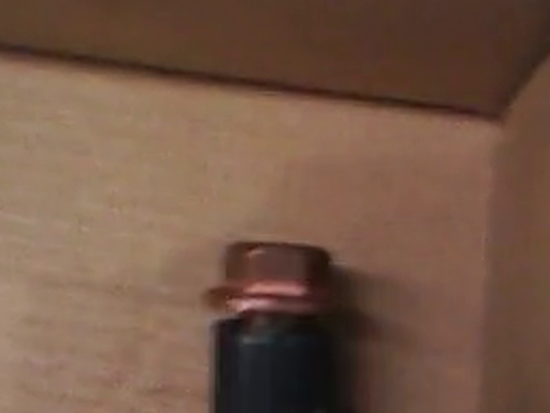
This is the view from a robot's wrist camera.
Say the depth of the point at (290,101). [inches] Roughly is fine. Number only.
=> 7
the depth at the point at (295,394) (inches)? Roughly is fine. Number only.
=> 6
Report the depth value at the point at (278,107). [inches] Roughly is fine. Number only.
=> 7
